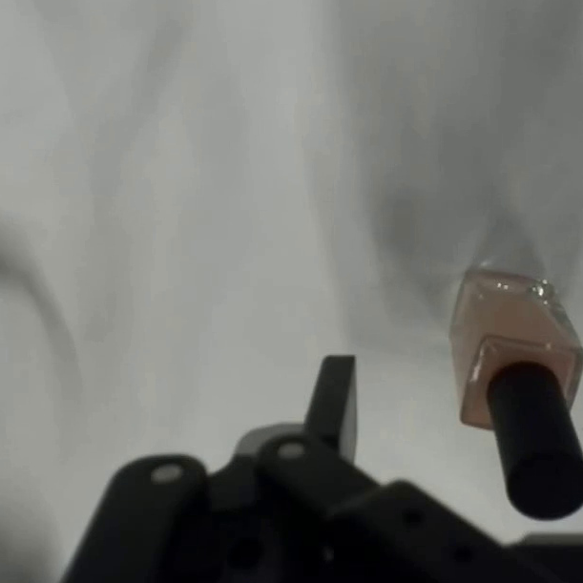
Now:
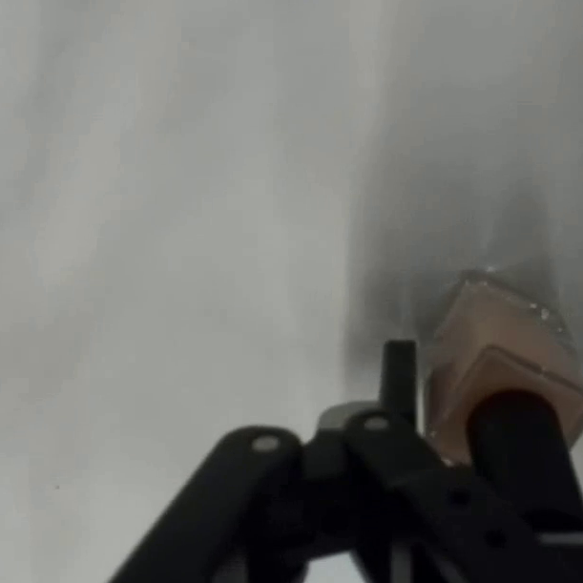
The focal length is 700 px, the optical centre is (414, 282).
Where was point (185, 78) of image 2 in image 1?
[202, 185]
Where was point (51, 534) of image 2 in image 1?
hidden
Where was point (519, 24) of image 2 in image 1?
[448, 67]
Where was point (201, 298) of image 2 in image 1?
[264, 347]
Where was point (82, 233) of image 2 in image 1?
[159, 323]
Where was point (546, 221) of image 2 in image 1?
[518, 213]
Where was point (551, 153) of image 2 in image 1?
[505, 159]
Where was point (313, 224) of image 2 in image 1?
[333, 267]
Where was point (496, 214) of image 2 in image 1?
[476, 219]
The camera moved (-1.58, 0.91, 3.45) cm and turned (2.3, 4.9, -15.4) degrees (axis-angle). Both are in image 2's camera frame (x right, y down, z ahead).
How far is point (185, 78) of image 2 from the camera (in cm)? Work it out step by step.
Match in image 1: (202, 185)
Lens distortion: small
Without the rotation = (202, 185) rotated by (-2.3, -4.9, 15.4) degrees = (168, 149)
Parallax in y = 149 − 78 = 71 px
Pixels from centre = 149 − 282 = -133 px
Depth = (focal length × move down − pixels from centre × move ahead) / parallax = (700 × 0.91 − (-133) × 3.45) / 71 = (637 − (-458.85)) / 71 = 1095.85 / 71 = 15.4 cm
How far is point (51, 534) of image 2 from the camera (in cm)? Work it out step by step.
Match in image 1: hidden, so can't triangulate
Estimated depth ≈ 20.7 cm
